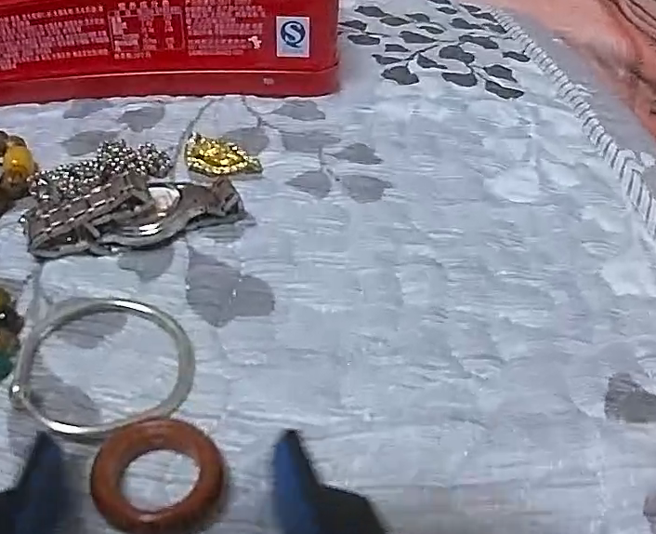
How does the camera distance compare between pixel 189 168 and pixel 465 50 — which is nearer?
pixel 189 168

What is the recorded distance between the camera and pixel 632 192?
9.10 inches

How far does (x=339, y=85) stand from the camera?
0.276m

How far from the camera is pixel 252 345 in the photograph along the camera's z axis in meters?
0.148

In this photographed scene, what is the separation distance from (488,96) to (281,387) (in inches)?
8.34

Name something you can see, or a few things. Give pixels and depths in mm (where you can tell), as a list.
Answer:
- brown ring (159, 484)
- silver bangle (111, 369)
- red tin (106, 15): 225 mm
- gold pendant (219, 157): 210 mm

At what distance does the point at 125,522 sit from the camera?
0.101 metres

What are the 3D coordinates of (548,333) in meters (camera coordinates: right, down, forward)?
(0.067, 0.018, 0.161)

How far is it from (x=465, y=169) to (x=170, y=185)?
115 mm

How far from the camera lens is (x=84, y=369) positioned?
0.134 meters

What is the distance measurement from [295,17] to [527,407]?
18.4 centimetres

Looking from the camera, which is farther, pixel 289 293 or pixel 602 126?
pixel 602 126

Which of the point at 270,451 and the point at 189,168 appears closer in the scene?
the point at 270,451

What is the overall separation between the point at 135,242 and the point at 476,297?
0.106 m

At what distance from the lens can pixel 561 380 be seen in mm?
148

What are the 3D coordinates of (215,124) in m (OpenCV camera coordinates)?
(-0.046, -0.062, 0.237)

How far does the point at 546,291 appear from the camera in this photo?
6.89 inches

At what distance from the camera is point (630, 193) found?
23.0cm
